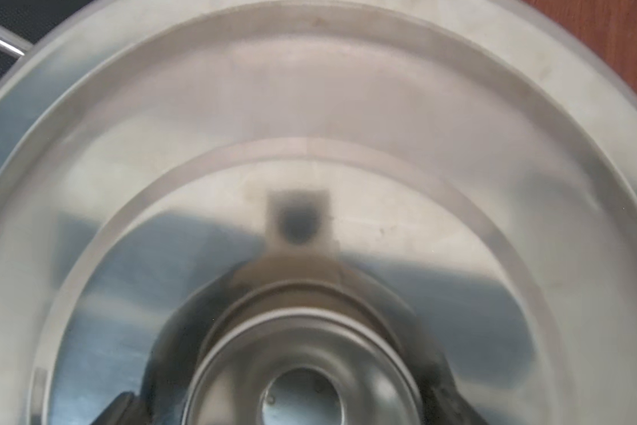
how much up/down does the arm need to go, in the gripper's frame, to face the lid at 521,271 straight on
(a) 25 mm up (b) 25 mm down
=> (a)
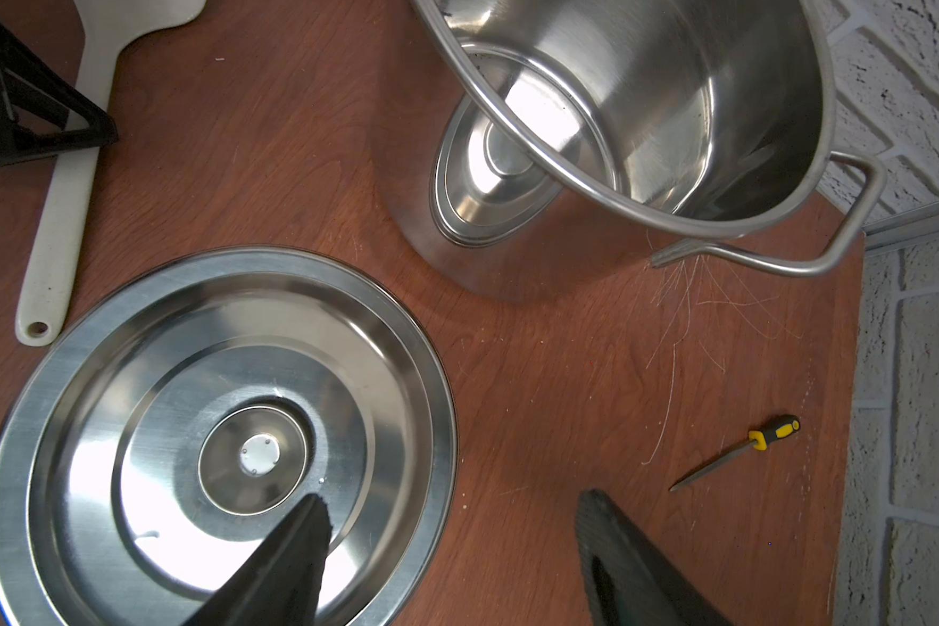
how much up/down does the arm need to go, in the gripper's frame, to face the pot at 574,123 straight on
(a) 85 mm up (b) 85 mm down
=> (a)
